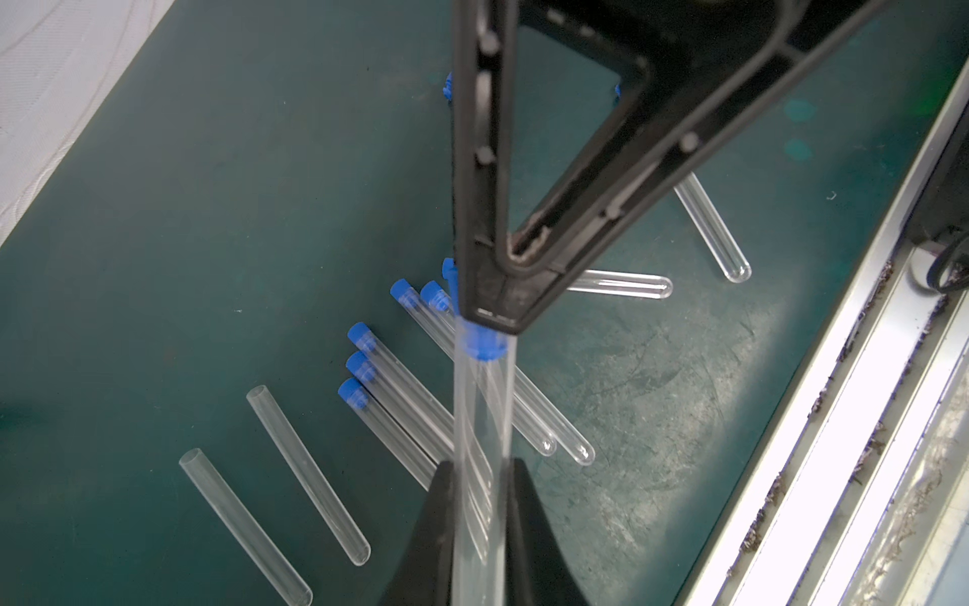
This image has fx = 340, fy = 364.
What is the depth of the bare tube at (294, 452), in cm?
25.0
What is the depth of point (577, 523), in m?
0.212
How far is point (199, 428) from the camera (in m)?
0.280
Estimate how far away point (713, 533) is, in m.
0.197
